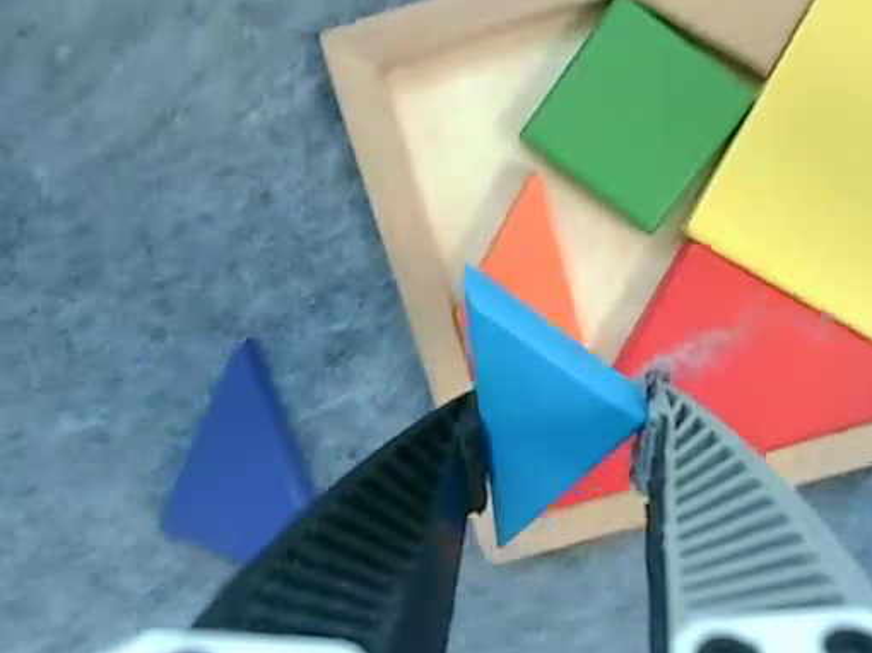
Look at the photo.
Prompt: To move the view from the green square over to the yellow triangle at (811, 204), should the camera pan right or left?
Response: right

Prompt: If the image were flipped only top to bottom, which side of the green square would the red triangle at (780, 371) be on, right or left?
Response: right

